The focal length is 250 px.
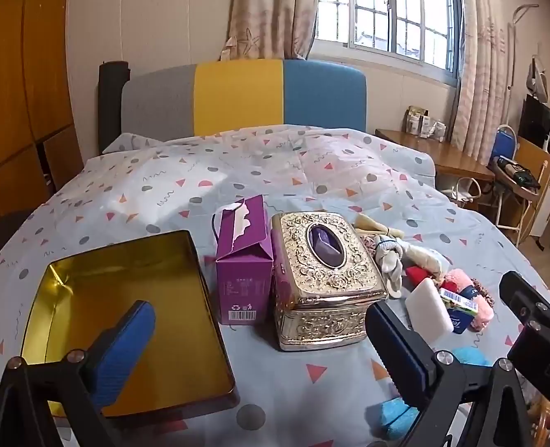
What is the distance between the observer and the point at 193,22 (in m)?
0.941

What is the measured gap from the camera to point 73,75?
3.148ft

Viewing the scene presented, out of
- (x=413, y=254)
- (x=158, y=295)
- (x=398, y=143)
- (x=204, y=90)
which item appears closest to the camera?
(x=158, y=295)

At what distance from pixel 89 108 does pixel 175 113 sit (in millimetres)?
724

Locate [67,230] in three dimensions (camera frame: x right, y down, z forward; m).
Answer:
(-0.492, 0.014, 0.454)

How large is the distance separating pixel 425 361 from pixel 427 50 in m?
1.934

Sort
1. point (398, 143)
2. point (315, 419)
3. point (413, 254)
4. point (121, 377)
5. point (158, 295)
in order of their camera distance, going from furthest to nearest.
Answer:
point (398, 143)
point (413, 254)
point (158, 295)
point (315, 419)
point (121, 377)

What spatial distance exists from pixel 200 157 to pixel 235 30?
0.768 metres

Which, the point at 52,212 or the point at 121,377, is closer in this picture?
the point at 121,377

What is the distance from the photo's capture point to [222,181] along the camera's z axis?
2.200ft

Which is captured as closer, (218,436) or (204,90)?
(218,436)

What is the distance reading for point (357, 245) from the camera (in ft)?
1.022

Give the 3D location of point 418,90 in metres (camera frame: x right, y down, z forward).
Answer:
(0.891, -0.807, 1.206)

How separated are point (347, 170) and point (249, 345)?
534 mm

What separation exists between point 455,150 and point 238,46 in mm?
1341

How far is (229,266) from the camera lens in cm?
25.5

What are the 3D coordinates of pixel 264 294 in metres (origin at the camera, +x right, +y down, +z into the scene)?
(-0.012, 0.082, 0.286)

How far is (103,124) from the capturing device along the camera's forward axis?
3.308 feet

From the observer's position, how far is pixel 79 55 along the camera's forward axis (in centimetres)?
90.1

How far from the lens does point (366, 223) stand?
472 mm

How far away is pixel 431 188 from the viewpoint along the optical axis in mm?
732

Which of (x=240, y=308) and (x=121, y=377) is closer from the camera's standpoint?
(x=121, y=377)

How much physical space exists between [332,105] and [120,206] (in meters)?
0.908
